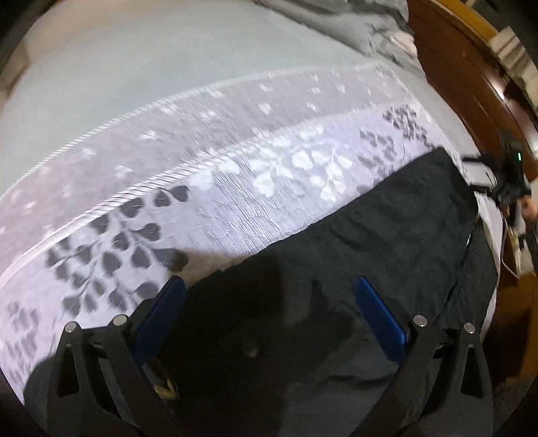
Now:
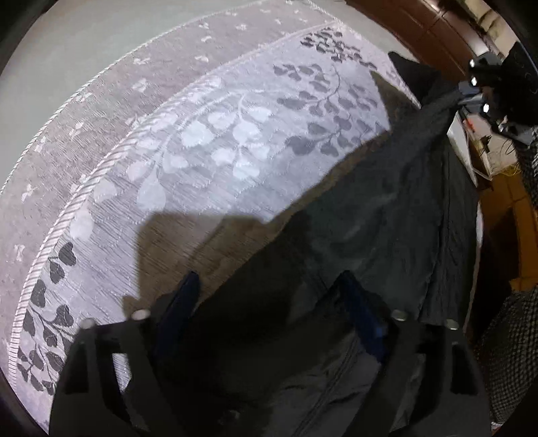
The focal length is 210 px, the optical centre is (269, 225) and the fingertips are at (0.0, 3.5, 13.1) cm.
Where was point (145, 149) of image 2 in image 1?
[266, 155]
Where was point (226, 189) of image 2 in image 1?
[314, 202]
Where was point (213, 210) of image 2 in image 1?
[302, 211]
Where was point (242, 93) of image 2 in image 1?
[336, 144]
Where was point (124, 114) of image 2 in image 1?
[251, 123]
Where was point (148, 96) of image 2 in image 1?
[270, 118]
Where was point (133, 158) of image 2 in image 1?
[256, 156]
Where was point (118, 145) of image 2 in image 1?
[246, 143]
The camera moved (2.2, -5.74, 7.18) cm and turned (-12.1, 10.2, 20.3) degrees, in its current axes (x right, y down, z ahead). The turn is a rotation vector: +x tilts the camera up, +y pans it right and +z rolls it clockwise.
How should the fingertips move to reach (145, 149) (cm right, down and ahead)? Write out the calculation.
In image 1: (266, 155)
Lens distortion: too large to triangulate
Depth by eye ≈ 15.1 cm
Right of the camera ≈ -10.8 cm
Down from the camera ≈ -6.5 cm
Offset = (right, down, depth) - fingertips = (-10.8, -6.5, 15.1) - (0.0, 3.5, 13.1) = (-10.8, -10.0, 2.0) cm
Would closing now pinch that exact spot? no
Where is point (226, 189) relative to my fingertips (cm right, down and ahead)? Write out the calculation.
In image 1: (314, 202)
Lens distortion: small
Corrected for the turn = (314, 202) rotated by (12.1, -10.2, -20.3) degrees = (259, 149)
Disparity in y = 149 - 189 = -40 px
Pixels from centre = 149 - 225 = -76 px
Depth = (focal length × move down - pixels from centre × move ahead) / disparity = (210 × (-5.74) - (-76) × 7.18) / (-40) = (-1205.4 - (-545.68)) / (-40) = -659.72 / (-40) = 16.5 cm
Right of the camera = (x - centre x) × depth / focal length = (226 - 269) × 16.5 / 210 = -3.4 cm
Down from the camera = (y - centre y) × depth / focal length = (189 - 225) × 16.5 / 210 = -2.8 cm
Offset = (right, down, depth) - fingertips = (-3.4, -2.8, 16.5) - (0.0, 3.5, 13.1) = (-3.4, -6.3, 3.4) cm
Would closing now pinch that exact spot? no
